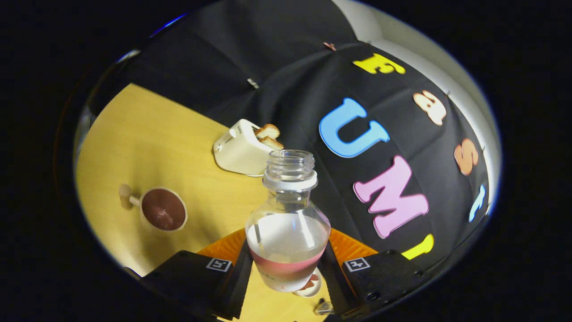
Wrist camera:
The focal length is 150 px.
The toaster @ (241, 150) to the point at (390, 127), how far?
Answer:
68.2 cm or so.
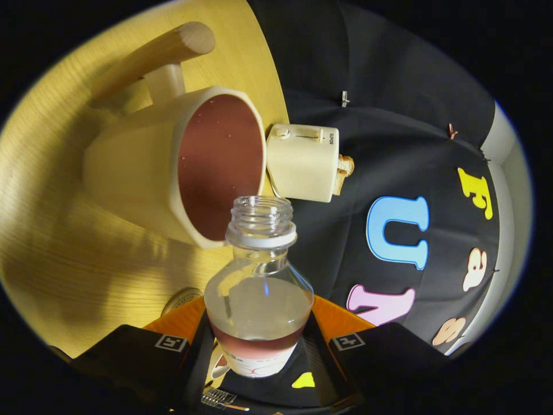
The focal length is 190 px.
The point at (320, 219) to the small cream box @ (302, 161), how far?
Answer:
37.7 cm or so.
